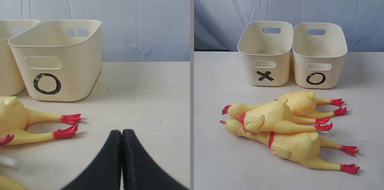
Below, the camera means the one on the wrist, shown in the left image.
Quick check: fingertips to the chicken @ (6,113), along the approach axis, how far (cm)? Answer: I'd say 22 cm.
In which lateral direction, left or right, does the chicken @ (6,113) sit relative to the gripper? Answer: My answer: left.
